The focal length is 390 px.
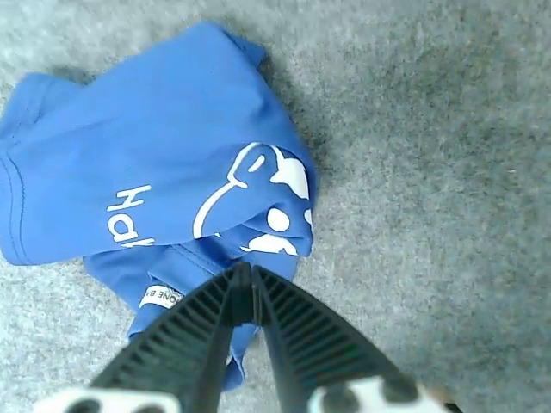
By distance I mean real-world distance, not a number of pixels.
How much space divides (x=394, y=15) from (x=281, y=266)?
15.2 centimetres

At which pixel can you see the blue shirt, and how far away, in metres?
(146,163), 0.198 metres

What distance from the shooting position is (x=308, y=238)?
0.566ft

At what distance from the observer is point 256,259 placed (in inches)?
8.87

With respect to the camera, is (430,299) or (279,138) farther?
(430,299)

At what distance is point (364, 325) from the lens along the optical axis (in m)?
0.238

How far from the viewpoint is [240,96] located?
190mm

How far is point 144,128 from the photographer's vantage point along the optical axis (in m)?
0.198

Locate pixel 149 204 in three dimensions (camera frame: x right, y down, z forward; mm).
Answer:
(-60, -1, 189)

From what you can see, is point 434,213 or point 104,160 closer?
point 104,160

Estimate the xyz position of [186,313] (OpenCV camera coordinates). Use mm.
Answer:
(-23, 28, 103)

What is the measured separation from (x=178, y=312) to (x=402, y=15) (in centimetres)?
19.4

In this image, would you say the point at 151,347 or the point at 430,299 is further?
the point at 430,299

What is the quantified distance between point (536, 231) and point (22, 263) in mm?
285

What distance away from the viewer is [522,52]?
0.677ft

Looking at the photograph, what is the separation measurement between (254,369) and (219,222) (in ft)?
0.402

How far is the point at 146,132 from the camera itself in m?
0.198

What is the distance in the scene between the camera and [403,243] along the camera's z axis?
0.229 m
